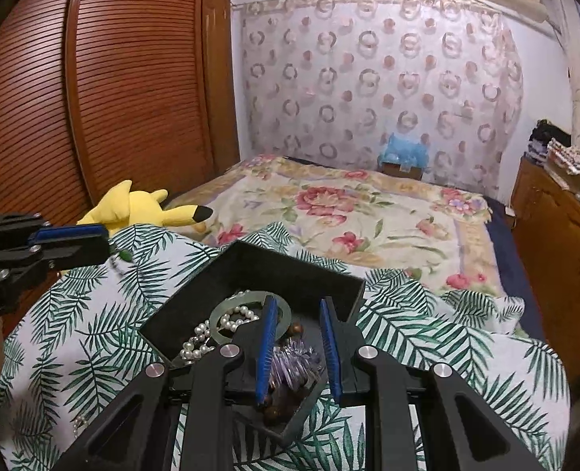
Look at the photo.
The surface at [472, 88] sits 1.154 m from the camera.
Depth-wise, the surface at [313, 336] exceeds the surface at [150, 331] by 0.046 m.
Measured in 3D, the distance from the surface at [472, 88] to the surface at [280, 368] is 2.010 m.
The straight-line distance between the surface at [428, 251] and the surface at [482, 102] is 1.446 m.
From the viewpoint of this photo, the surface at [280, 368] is 0.150 m away.
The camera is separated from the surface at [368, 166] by 1.894 m.
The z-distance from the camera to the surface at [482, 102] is 1.163 m.
